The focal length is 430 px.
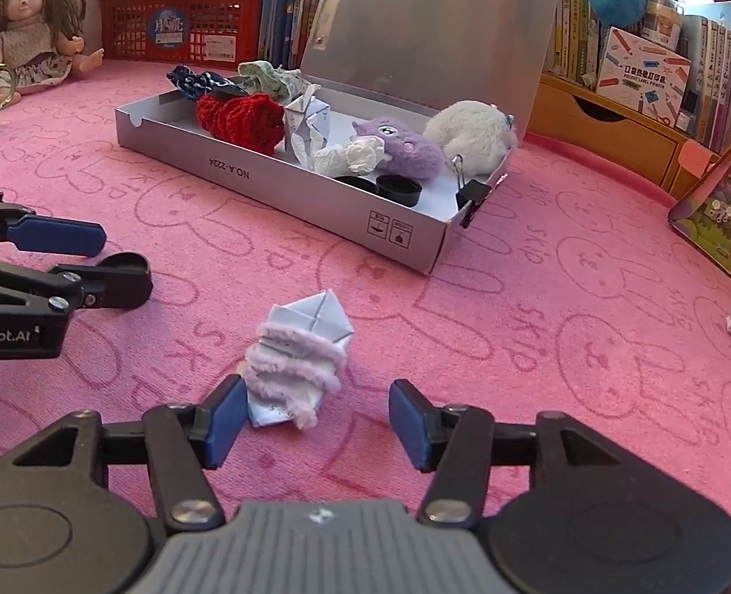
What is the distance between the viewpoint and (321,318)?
0.568ft

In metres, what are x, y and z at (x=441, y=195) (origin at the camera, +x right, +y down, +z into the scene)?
(0.058, -0.075, 0.317)

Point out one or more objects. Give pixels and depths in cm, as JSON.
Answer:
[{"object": "box", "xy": [269, 185], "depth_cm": 26.3}, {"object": "binder clip", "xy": [471, 193], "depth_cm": 25.5}, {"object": "doll", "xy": [30, 27], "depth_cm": 41.5}]

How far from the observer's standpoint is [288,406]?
0.16 meters

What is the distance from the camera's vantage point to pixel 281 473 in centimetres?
14.4

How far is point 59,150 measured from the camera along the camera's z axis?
309 millimetres

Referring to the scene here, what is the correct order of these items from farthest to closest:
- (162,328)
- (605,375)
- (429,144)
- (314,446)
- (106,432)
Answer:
1. (429,144)
2. (605,375)
3. (162,328)
4. (314,446)
5. (106,432)

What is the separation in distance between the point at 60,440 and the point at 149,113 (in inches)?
14.05

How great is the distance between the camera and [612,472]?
2.46 inches

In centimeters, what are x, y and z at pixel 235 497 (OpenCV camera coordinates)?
(-4.3, 7.0, 13.4)

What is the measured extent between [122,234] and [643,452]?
12.19 inches

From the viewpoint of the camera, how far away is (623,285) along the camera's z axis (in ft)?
0.92

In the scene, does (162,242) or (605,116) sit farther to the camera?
(605,116)

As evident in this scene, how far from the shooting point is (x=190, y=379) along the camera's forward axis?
0.545 ft

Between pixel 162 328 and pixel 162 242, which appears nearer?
pixel 162 328

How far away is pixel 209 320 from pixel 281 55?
539 mm

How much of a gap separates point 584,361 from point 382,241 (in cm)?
13.1

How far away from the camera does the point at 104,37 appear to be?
2.049ft
